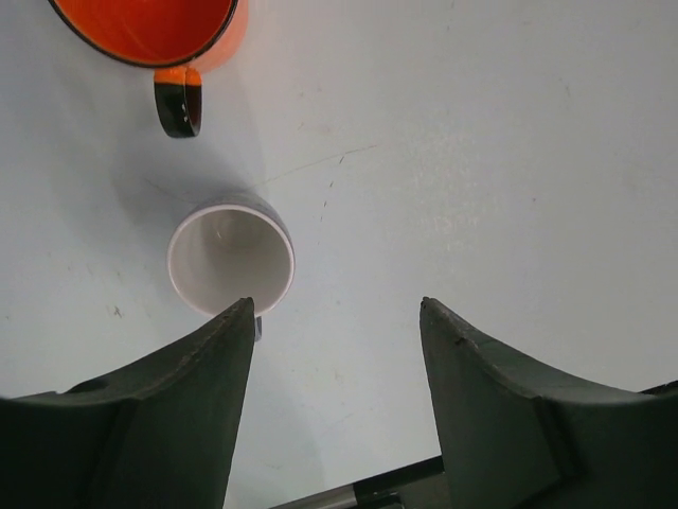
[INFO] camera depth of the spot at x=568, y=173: 13.2 in
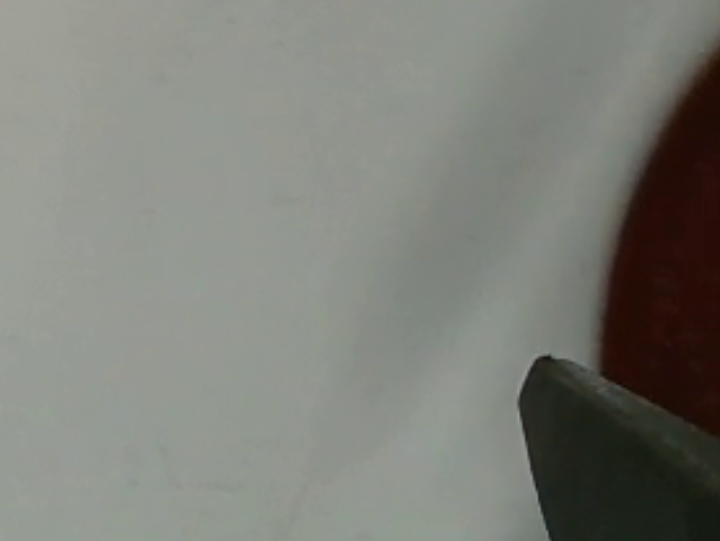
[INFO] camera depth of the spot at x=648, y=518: 4.3 in
